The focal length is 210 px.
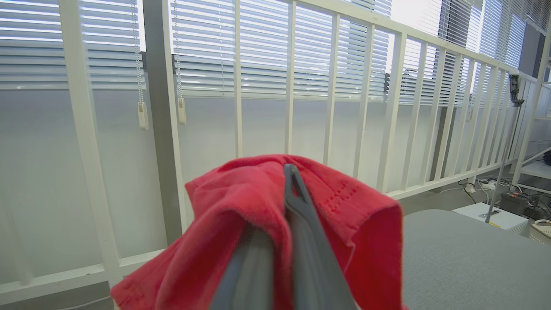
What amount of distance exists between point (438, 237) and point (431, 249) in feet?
0.232

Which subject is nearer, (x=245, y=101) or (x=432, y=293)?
(x=432, y=293)

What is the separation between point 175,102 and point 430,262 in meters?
0.778

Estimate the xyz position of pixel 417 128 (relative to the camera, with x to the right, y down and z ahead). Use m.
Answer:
(0.829, -0.145, 1.207)

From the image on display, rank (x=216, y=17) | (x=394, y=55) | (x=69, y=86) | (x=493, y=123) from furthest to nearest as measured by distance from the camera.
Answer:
1. (x=493, y=123)
2. (x=394, y=55)
3. (x=216, y=17)
4. (x=69, y=86)

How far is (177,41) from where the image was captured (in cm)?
62.2

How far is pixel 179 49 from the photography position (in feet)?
2.053

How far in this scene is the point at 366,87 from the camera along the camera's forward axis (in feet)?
2.988

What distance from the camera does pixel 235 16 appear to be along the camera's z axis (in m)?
0.670

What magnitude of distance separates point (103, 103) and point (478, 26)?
7.143 feet

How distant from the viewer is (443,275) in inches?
16.69

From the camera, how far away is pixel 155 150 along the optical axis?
827 mm

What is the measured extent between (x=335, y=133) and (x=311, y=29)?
1.462ft

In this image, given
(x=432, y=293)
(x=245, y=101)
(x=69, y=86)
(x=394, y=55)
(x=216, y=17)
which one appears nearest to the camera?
(x=432, y=293)

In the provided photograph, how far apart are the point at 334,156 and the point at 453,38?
1.140 m

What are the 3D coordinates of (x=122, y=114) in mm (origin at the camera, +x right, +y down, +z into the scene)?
(-553, -142, 749)

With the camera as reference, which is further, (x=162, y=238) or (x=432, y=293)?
(x=162, y=238)

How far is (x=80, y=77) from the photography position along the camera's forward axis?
481 mm

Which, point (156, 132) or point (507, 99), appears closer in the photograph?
point (156, 132)

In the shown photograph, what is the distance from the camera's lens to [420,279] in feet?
1.353

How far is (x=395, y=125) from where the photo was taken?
1035mm

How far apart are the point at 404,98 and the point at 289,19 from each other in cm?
74.0

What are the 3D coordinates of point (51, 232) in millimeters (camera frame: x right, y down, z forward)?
(-809, 286, 720)
